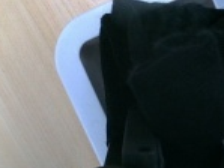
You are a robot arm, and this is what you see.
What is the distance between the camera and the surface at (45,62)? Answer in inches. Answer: Around 8.0 inches.
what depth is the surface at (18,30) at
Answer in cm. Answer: 20.4 centimetres.
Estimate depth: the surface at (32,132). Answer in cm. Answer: About 20.7 centimetres.
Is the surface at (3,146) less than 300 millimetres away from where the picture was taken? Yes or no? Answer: yes
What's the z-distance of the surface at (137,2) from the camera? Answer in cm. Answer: 9.2 centimetres.
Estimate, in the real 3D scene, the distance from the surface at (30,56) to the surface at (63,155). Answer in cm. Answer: About 6.3 centimetres.
